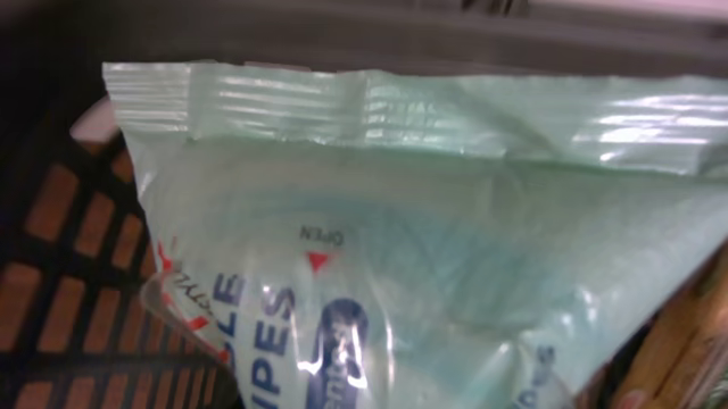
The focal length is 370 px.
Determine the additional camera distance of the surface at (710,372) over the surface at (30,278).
The surface at (710,372) is farther by 0.080 m.
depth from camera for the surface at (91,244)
0.147 m from the camera.
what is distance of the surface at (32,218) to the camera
0.122 m.
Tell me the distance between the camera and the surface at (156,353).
Maybe 0.197 m.
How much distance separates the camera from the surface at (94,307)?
I'd say 0.151 m.
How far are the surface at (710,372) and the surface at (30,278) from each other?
Somewhere around 0.321 m.
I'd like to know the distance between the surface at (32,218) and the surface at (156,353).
Roughly 0.107 m.
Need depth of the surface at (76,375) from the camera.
0.145 m or so.
